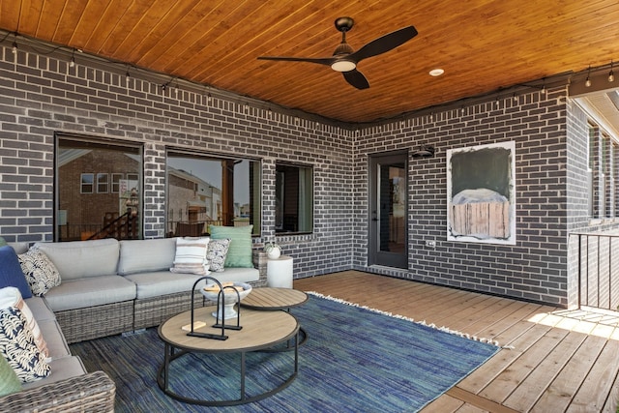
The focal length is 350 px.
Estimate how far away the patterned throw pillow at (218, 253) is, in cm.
404.3
